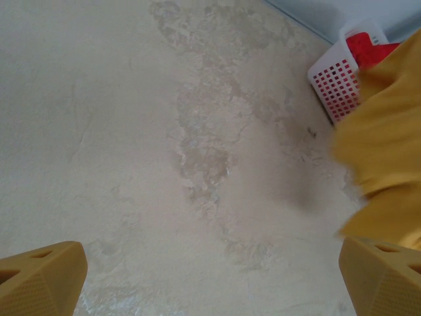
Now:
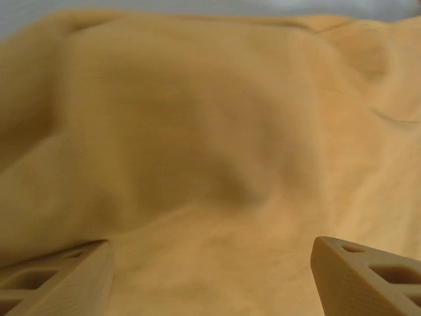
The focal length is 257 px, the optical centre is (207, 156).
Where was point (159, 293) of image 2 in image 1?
[62, 70]
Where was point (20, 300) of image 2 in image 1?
on the gripper
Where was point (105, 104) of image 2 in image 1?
out of view
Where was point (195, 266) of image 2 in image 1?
[77, 62]
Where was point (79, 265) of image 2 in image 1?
on the gripper
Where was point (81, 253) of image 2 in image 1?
on the gripper
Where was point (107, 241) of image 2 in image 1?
on the gripper
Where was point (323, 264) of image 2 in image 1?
on the gripper
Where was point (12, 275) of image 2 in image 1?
on the gripper
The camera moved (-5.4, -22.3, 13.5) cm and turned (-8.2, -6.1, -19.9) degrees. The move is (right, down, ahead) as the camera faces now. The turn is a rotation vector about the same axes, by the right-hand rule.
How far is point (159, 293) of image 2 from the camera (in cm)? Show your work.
In image 1: (62, 70)
Lens distortion: small
With the camera's turn undone = (62, 70) rotated by (8.2, 6.1, 19.9) degrees = (131, -9)
Parallax in y = -9 - 293 = -302 px
Pixels from centre = -9 - 156 = -165 px
Depth = (focal length * move down - pixels from centre * move ahead) / parallax = (257 * (-22.3) - (-165) * 13.5) / (-302) = (-5731.1 - (-2227.5)) / (-302) = -3503.6 / (-302) = 11.6 cm
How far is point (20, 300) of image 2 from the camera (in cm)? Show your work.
In image 1: it moves with the camera, so can't triangulate
Depth by eye ~ 5.9 cm
